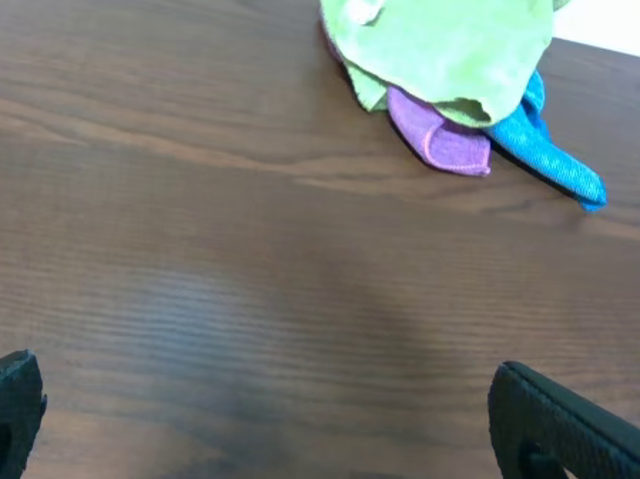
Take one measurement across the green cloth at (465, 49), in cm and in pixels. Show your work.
Physical span ≈ 16.9 cm
Endpoints: (338, 49), (545, 49)
Span in pixels = 545 - 338 = 207 px
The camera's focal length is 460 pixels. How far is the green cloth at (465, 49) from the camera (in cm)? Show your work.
Distance from the camera = focal length * physical span / span in pixels = 460 * 16.9 / 207 = 37.6 cm
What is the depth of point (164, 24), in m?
0.415
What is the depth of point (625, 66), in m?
0.564
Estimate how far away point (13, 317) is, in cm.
22.0
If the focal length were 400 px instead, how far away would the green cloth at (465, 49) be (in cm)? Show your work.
Distance from the camera = focal length * physical span / span in pixels = 400 * 16.9 / 207 = 32.7 cm
